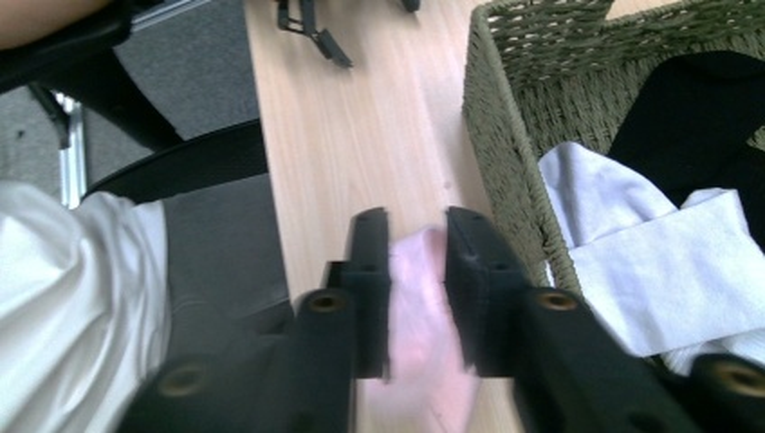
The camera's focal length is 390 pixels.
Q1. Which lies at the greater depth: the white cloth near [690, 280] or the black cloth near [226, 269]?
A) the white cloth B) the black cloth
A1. B) the black cloth

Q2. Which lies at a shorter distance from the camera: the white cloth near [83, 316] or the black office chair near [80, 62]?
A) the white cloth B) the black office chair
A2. A) the white cloth

